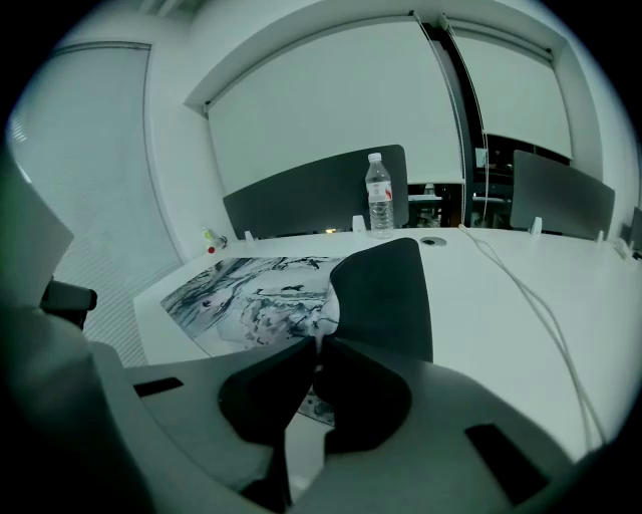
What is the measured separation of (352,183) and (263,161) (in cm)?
54.7

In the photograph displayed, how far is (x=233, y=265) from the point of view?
46.5cm

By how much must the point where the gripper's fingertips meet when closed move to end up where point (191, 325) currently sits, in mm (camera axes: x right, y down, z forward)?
(-241, 72, 118)

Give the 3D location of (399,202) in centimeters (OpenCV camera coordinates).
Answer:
(23.4, -17.3, 40.6)

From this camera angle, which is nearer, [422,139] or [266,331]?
[266,331]

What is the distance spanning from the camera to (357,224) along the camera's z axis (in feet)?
1.604

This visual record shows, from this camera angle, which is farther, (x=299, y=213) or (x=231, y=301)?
(x=299, y=213)

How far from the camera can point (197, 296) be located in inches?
12.70

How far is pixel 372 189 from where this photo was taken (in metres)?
0.360

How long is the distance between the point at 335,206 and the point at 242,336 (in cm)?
44.9

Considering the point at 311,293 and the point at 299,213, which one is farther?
the point at 299,213

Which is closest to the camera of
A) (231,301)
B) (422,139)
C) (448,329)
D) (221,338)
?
(448,329)

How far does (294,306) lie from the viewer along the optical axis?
0.772ft

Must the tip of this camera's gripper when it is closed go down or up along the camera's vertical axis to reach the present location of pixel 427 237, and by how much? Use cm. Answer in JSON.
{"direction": "up", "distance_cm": 11.6}

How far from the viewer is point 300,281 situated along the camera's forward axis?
0.298 metres

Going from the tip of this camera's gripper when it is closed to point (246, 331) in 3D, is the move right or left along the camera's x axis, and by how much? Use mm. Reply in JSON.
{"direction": "left", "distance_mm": 104}

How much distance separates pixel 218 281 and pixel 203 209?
69.7 centimetres

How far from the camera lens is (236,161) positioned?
0.731m

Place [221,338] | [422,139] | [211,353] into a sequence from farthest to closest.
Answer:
1. [422,139]
2. [221,338]
3. [211,353]

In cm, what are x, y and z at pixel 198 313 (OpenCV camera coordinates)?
(-25.6, 11.1, 25.7)

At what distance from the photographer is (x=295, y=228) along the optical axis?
0.595m

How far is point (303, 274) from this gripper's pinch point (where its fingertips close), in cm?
21.8

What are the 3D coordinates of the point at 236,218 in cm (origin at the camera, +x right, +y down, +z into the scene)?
(-42.5, -21.1, 69.1)

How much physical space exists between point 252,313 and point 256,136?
0.864 meters

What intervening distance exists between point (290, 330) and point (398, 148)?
0.501m

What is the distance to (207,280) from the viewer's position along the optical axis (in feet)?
1.306

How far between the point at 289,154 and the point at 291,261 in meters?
0.561
